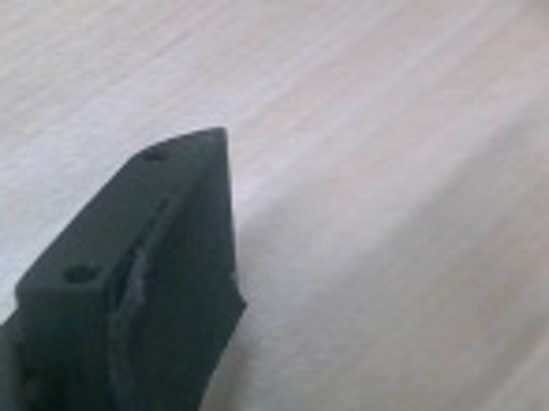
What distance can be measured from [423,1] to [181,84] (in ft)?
0.150

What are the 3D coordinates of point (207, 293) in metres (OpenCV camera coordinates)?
(-0.007, 0.009, 0.092)

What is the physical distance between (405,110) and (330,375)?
1.77 inches

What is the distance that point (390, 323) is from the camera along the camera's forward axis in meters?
0.123

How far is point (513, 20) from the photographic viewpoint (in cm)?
14.2

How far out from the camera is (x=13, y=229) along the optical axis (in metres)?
0.123

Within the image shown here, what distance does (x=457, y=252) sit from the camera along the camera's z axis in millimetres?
127

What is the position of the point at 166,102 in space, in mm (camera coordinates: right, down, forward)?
(-17, -16, 132)

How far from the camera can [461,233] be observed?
0.128 metres

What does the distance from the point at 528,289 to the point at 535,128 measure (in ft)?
0.094

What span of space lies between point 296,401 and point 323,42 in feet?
0.192

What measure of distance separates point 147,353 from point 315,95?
6.8 cm

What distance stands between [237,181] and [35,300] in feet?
0.194

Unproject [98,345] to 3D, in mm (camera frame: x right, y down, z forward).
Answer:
(-14, 11, 71)

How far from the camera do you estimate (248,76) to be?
134mm

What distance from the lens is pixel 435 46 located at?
0.139 m

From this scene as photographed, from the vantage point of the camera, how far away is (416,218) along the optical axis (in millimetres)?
128

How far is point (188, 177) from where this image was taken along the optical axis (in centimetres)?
8.9
